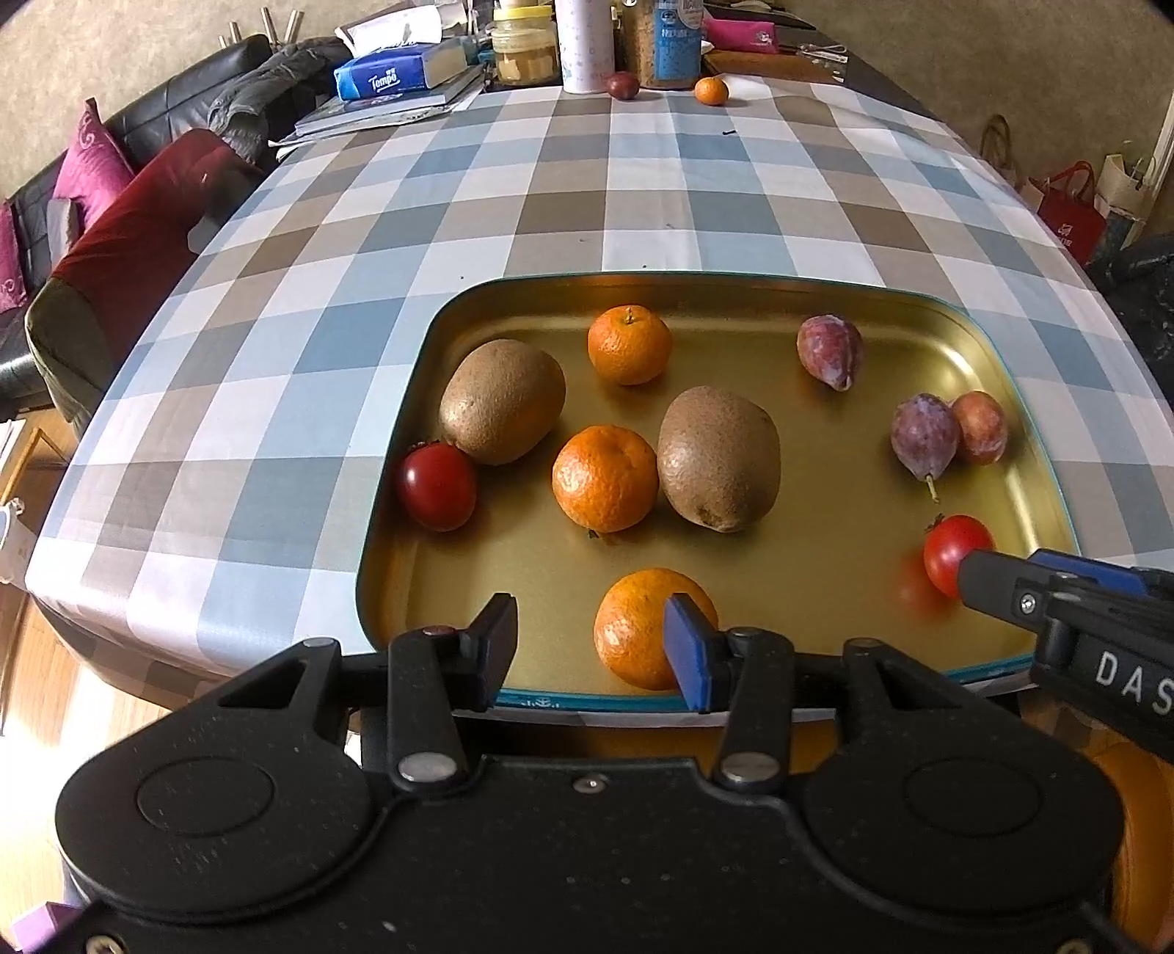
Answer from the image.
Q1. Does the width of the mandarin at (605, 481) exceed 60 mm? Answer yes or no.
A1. no

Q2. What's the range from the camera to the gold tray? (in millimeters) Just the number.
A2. 215

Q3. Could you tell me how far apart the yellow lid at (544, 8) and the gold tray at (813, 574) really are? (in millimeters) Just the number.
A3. 698

